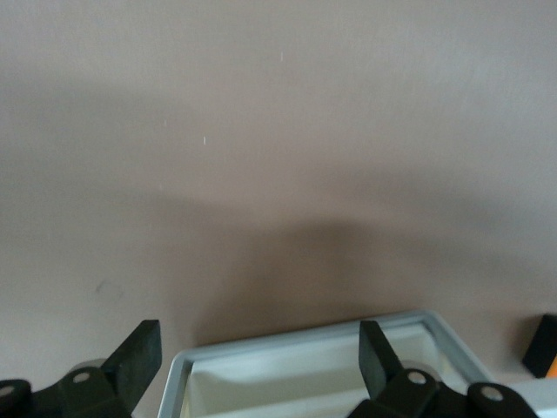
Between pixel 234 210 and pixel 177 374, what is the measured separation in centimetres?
17.1

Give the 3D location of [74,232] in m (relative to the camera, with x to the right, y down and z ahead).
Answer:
(-0.195, 0.018, 0.315)

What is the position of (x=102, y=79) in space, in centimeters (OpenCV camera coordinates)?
(-14.5, -10.8, 27.1)

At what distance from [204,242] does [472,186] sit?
0.263 m

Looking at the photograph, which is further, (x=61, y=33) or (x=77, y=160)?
(x=77, y=160)

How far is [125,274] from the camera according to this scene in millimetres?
334

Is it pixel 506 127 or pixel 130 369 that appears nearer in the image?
pixel 130 369

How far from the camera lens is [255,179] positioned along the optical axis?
1.008 ft

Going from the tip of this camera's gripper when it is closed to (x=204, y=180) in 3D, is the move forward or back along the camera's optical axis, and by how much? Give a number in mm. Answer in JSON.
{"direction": "forward", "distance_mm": 141}

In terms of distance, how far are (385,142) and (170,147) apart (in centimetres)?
19.0

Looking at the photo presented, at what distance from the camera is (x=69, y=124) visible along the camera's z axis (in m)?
0.282

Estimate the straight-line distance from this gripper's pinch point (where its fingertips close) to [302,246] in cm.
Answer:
17.4

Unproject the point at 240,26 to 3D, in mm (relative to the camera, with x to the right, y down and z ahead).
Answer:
(-32, -146, 263)

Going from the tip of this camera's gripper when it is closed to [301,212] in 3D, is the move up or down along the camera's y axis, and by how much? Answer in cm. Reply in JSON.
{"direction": "up", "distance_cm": 6.3}

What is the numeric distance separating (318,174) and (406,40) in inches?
5.15

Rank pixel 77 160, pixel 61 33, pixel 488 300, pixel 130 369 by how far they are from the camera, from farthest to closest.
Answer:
pixel 488 300 > pixel 77 160 > pixel 61 33 > pixel 130 369

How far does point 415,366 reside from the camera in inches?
14.12

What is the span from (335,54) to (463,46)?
4.22 inches

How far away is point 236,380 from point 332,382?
10.2 cm

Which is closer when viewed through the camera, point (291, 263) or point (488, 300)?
point (291, 263)

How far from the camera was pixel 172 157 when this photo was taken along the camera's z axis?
296mm

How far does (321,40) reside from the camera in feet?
0.885

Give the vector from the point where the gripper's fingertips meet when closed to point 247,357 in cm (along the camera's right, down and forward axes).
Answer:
(-2.5, 8.7, 18.4)

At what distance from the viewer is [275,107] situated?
0.286 meters

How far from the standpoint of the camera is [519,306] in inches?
14.72

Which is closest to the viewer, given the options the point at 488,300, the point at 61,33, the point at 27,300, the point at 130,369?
the point at 130,369

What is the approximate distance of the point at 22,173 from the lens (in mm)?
294
